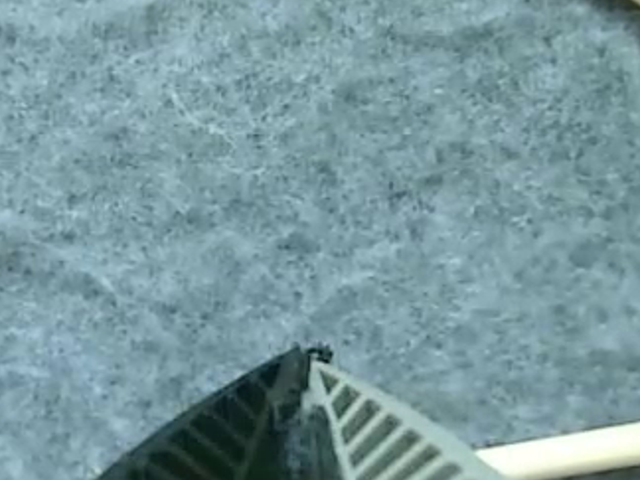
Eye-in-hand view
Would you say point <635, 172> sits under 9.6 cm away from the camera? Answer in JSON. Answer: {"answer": false}
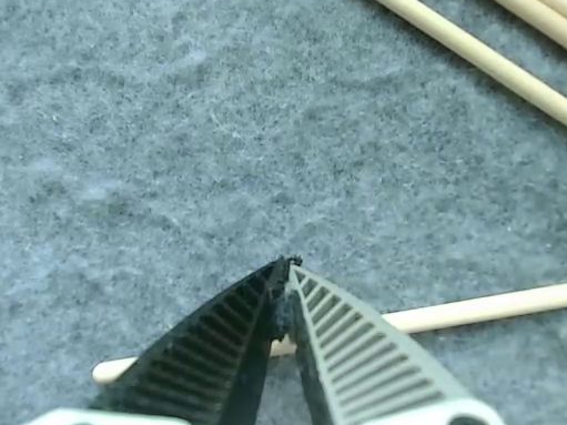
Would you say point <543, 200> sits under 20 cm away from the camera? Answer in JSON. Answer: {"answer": true}
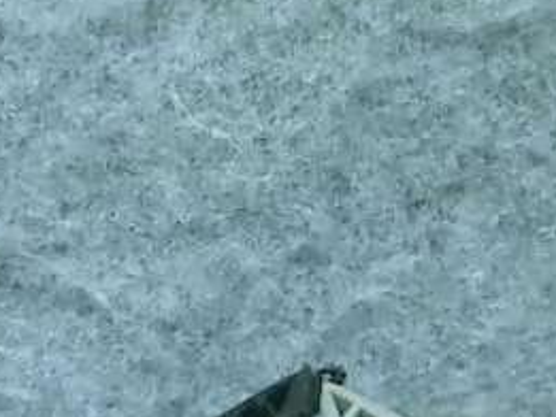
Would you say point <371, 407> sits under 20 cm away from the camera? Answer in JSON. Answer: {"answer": true}
